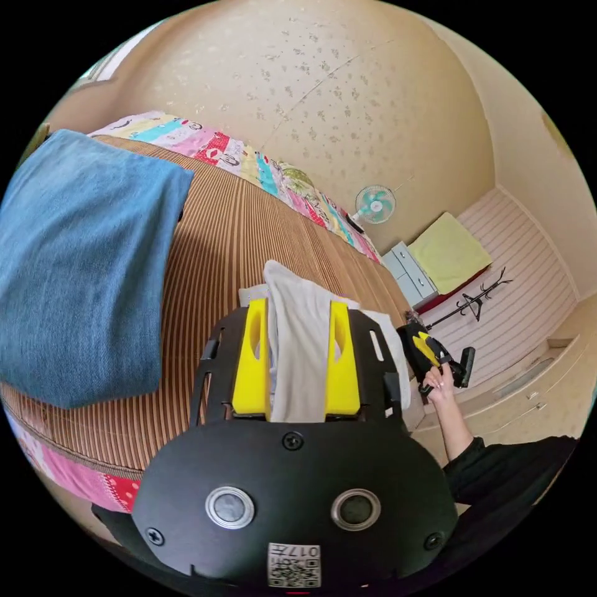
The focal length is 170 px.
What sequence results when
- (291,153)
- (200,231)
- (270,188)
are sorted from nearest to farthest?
1. (200,231)
2. (270,188)
3. (291,153)

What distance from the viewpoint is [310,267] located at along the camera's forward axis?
0.584 m

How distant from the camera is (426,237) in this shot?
213.6 centimetres

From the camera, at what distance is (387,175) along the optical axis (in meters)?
1.441

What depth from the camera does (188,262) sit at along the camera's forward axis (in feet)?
0.899

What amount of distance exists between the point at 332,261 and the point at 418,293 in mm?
1992

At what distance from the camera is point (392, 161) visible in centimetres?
129.5

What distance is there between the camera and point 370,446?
4.4 cm

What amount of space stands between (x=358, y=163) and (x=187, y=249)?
1.795m

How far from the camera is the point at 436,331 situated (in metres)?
2.219

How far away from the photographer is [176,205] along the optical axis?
14.1 centimetres

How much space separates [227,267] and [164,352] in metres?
0.208

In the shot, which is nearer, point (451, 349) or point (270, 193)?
point (270, 193)

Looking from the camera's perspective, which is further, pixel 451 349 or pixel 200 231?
pixel 451 349

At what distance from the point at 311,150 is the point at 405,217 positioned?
5.156 ft

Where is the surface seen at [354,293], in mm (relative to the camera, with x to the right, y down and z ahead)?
(215, -47, 692)

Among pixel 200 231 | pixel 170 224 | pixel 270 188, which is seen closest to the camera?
pixel 170 224

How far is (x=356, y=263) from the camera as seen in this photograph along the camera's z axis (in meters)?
0.938

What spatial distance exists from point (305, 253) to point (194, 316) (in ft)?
1.514

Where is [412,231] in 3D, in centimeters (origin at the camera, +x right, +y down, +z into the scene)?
(169.4, -112.4, 222.5)

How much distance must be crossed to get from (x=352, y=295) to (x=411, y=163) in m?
1.920

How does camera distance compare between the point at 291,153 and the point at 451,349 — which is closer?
the point at 291,153

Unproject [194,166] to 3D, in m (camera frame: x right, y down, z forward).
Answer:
(-0.379, -0.490, 0.430)
